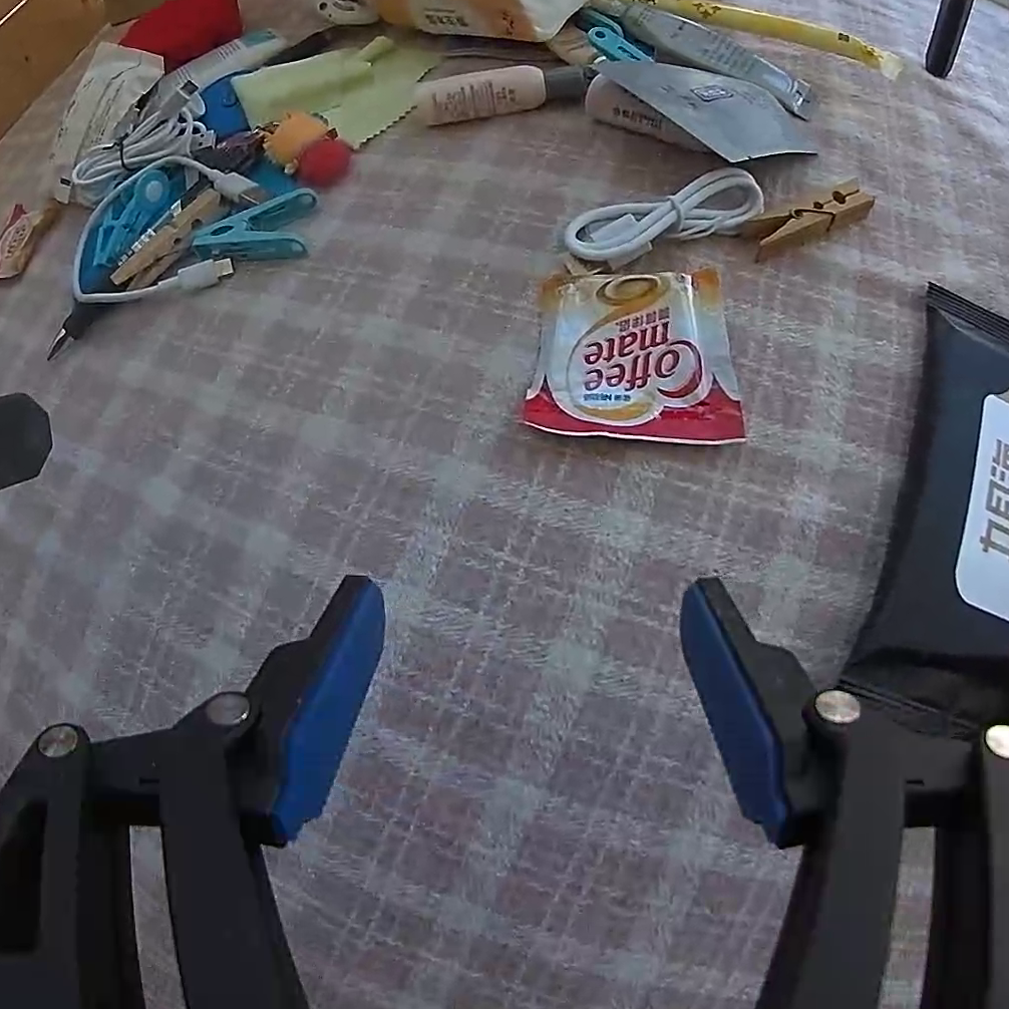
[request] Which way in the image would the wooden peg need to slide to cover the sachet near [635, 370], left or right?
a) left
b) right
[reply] a) left
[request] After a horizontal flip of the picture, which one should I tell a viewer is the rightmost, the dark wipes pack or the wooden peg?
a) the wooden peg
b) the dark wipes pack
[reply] a) the wooden peg
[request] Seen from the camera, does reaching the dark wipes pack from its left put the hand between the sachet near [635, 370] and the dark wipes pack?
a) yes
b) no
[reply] a) yes
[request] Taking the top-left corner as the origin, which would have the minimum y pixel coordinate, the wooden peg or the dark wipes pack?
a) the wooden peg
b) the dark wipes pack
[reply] a) the wooden peg
